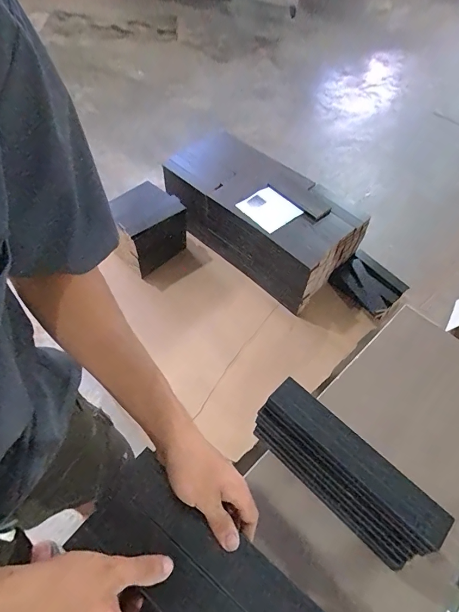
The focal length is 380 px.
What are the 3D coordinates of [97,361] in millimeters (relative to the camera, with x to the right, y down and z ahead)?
(-156, 65, 452)

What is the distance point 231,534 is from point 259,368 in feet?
4.754

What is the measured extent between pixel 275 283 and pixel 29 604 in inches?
58.78

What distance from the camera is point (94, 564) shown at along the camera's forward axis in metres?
0.332

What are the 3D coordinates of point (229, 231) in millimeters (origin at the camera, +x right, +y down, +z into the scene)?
(1, -326, 1678)

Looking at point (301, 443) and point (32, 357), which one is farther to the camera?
point (301, 443)

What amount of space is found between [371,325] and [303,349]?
0.325 metres

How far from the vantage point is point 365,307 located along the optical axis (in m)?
1.750

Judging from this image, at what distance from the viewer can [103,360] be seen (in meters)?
0.450

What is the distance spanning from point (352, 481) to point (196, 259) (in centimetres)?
141.3

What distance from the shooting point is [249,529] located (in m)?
0.443

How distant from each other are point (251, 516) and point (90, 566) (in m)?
0.182

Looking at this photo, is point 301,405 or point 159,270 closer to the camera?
point 301,405

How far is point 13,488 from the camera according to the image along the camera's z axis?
0.480m

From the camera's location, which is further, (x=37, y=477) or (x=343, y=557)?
(x=343, y=557)

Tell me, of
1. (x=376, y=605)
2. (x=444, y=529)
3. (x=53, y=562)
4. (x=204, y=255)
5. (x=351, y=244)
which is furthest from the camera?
(x=204, y=255)

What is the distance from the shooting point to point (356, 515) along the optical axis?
569 mm

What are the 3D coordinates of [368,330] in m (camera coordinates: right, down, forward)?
(0.622, 0.110, 1.704)

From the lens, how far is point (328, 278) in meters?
1.827

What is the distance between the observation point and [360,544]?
1.932 feet

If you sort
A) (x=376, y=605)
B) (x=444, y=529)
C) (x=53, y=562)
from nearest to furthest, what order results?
(x=53, y=562) < (x=444, y=529) < (x=376, y=605)

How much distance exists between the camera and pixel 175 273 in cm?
174.3

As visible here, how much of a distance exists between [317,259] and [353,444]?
3.497 feet
